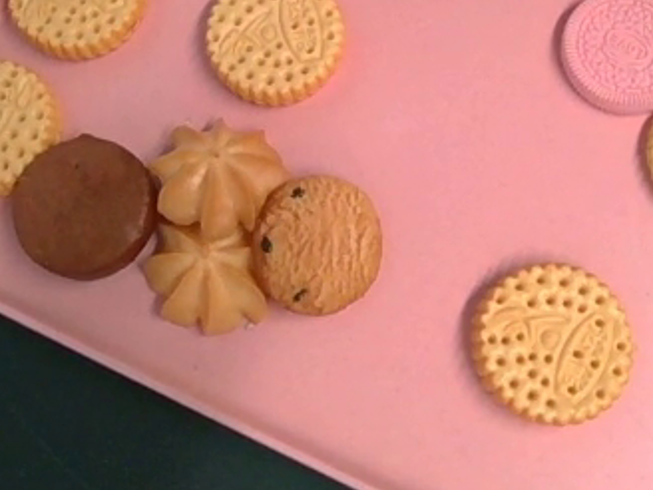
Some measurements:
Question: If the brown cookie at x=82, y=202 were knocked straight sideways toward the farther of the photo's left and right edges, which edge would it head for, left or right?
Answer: Right

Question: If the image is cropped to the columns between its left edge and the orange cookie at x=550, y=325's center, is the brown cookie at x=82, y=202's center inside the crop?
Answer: Yes

